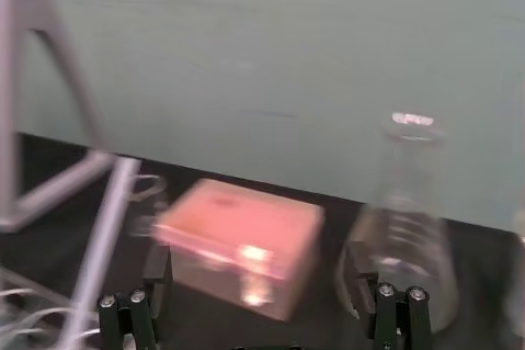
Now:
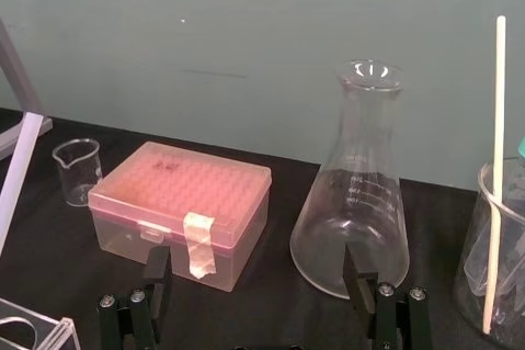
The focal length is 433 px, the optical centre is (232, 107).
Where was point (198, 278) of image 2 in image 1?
[254, 305]
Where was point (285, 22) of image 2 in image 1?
[334, 65]
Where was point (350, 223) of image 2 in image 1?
[396, 261]
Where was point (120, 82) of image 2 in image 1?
[177, 120]
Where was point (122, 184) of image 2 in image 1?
[184, 217]
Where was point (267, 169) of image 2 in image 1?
[321, 208]
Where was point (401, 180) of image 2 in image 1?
[449, 221]
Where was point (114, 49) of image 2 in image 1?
[172, 89]
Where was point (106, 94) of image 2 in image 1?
[164, 131]
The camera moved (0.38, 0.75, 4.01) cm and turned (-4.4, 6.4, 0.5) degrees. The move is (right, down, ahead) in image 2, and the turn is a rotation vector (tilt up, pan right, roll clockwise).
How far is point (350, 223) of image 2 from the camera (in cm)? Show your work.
Same point in image 1: (396, 261)
Lens distortion: small
Corrected for the turn = (396, 261) rotated by (4.4, -6.4, -0.5) degrees = (341, 219)
Shift in x = 341 - 350 = -9 px, too small to triangulate
Estimated depth ~ 28.7 cm
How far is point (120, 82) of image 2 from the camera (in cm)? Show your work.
Same point in image 1: (177, 120)
Lens distortion: small
Corrected for the turn = (177, 120) rotated by (4.4, -6.4, -0.5) degrees = (127, 87)
Shift in x = 127 - 120 = 7 px, too small to triangulate
Estimated depth ~ 82.7 cm
